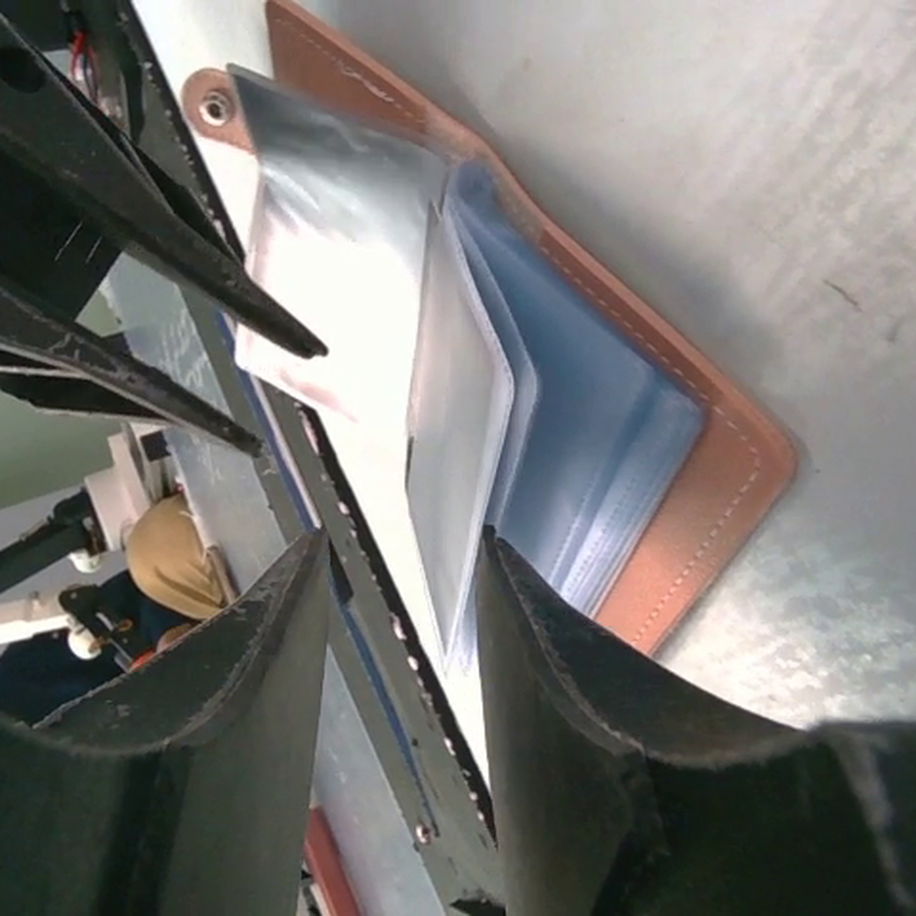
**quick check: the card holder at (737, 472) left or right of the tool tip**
right

